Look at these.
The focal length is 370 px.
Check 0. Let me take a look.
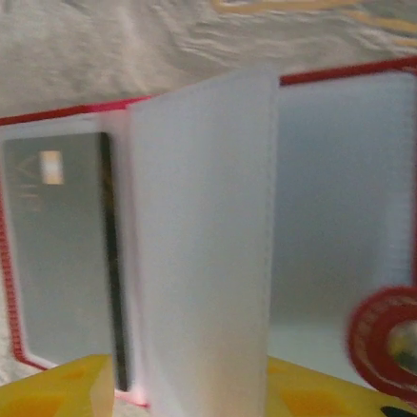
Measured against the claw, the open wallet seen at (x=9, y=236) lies left.
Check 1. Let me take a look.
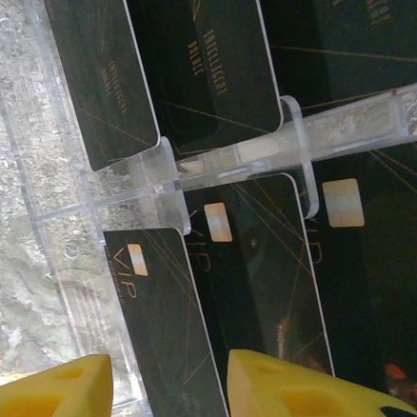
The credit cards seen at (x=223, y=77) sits 0.072 m from the gripper's fingertips.
